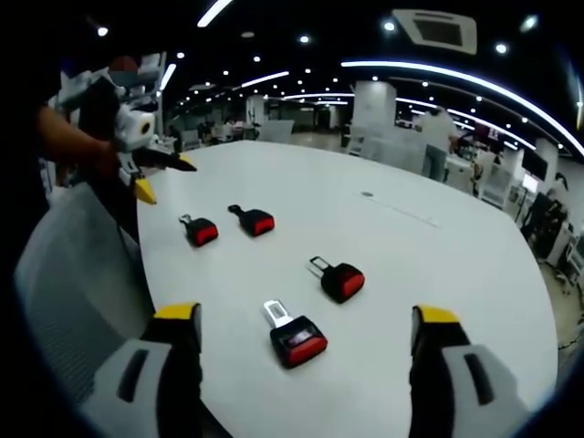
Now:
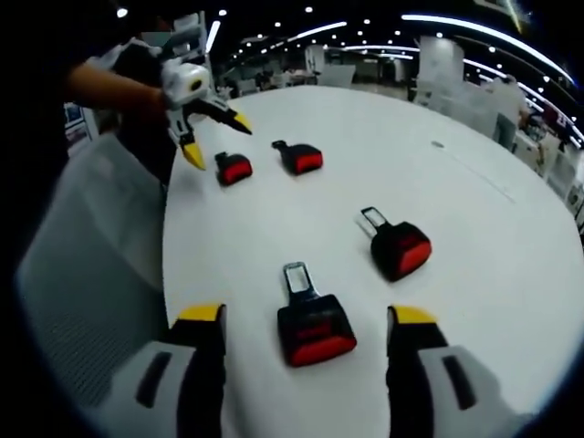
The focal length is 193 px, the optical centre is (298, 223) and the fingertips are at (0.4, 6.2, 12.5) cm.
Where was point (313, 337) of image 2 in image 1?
[299, 343]
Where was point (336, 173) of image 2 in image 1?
[286, 231]
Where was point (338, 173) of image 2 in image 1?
[287, 232]
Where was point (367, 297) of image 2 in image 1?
[325, 316]
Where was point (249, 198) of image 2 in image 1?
[219, 257]
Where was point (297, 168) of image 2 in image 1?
[255, 231]
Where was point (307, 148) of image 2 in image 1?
[260, 213]
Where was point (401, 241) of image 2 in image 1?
[341, 276]
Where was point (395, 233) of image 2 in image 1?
[336, 271]
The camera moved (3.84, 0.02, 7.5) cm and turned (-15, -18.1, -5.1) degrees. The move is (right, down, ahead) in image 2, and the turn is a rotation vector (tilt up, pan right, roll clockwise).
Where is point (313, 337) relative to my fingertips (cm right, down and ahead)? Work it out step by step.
Match in image 1: (299, 343)
Lens distortion: too large to triangulate
Depth ≈ 11.0 cm
Right of the camera ≈ 1.0 cm
Down from the camera ≈ 7.4 cm
From the fingertips = (right, down, depth) − fingertips = (1.0, 7.4, 11.0) − (0.4, 6.2, 12.5) = (0.6, 1.2, -1.5) cm
Would the fingertips close on that exact spot? maybe
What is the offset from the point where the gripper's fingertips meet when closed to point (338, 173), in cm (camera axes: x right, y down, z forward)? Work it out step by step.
Match in image 1: (287, 232)
Lens distortion: too large to triangulate
Depth ≈ 29.3 cm
Right of the camera ≈ 6.4 cm
Down from the camera ≈ -7.9 cm
From the fingertips = (right, down, depth) − fingertips = (6.4, -7.9, 29.3) − (0.4, 6.2, 12.5) = (6.0, -14.1, 16.8) cm
Would the fingertips close on that exact spot? no
